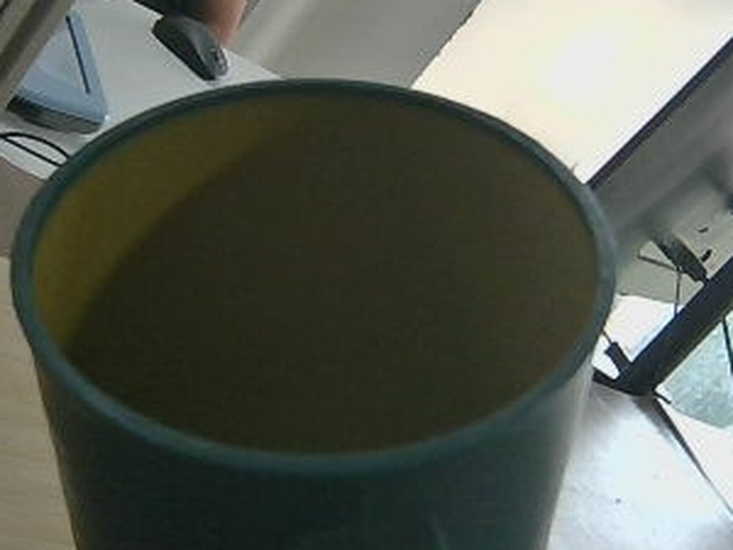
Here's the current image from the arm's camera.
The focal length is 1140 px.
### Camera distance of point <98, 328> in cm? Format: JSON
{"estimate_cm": 16.7}

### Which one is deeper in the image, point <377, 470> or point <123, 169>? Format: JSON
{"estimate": "point <123, 169>"}

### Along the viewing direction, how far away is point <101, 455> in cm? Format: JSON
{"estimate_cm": 12.5}

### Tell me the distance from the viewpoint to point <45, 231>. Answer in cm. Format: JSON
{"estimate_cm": 14.7}

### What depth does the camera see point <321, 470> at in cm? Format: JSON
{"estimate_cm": 11.4}

